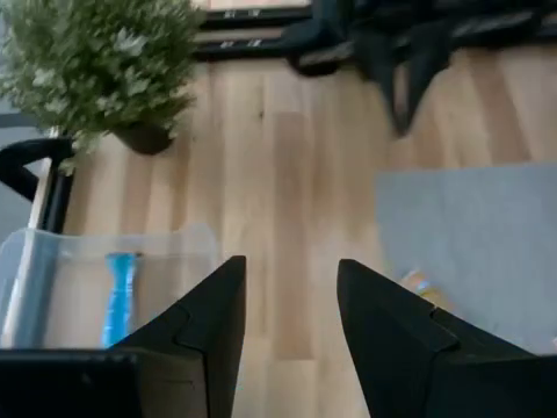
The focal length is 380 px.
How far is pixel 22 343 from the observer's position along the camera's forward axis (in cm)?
35.4

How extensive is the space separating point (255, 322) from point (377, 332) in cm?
32.2

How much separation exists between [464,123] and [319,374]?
339 mm

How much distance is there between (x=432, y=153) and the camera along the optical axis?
0.45 m

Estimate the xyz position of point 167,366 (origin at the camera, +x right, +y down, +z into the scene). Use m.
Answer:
(-0.013, 0.018, 0.042)

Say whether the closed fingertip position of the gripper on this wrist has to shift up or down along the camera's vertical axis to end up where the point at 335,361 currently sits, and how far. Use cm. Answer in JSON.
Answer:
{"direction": "down", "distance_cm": 13.0}

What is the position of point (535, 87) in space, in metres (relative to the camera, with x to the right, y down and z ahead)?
(0.321, -0.152, 0.479)

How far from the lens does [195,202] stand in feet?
1.43

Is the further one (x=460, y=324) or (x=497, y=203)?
(x=497, y=203)

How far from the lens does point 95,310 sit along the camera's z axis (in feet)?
1.26

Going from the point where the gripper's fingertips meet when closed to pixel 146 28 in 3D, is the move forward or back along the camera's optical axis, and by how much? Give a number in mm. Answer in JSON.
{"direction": "forward", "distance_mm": 184}

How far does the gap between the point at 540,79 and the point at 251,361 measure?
48.9 centimetres

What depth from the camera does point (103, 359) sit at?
0.03 metres

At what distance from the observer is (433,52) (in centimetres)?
29.1

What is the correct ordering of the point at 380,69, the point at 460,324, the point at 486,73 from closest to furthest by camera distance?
the point at 460,324, the point at 380,69, the point at 486,73

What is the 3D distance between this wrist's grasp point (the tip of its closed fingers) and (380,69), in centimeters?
24.3

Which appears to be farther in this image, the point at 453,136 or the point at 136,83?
the point at 453,136

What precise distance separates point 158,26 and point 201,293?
0.945 feet

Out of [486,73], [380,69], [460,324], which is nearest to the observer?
[460,324]

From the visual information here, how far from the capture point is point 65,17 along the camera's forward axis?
0.904 feet

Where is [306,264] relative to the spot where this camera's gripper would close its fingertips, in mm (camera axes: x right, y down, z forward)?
(24, 39, 297)

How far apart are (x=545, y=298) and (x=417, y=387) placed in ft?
1.34

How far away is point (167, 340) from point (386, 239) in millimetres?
378

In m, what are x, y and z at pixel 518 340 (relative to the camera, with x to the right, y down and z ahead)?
(0.234, 0.129, 0.371)

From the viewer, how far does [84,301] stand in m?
0.39

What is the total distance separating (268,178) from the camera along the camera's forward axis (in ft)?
1.46
